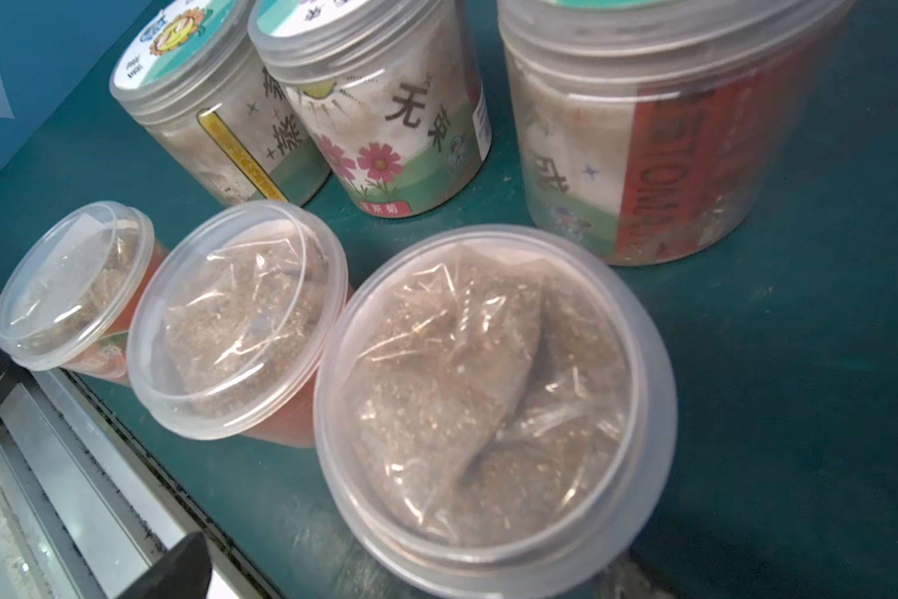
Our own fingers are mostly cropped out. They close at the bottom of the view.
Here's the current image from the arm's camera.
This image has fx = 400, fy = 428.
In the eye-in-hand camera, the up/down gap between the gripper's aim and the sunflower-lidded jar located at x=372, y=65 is 10.5 centimeters up.
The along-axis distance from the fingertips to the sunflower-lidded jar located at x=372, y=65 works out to 10.9 centimeters.
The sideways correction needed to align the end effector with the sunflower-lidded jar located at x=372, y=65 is 0.9 centimeters to the left.
